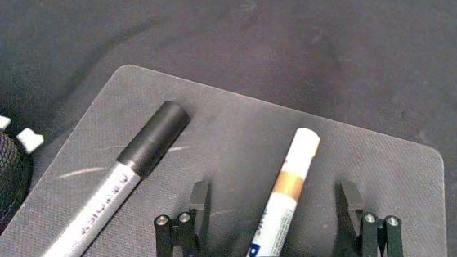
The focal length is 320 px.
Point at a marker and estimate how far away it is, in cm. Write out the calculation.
Pixel: (279, 212)
Opposite edges: (272, 192), (297, 201)
Apparent span = sqrt((297 - 272)^2 + (201 - 192)^2) = 27 px
Physical span: about 1.4 cm
Depth = focal length * physical span / apparent span = 320 * 1.4 / 27 = 16.6 cm
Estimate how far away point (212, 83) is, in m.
0.227
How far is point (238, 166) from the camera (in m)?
0.193
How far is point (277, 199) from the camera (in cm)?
16.9
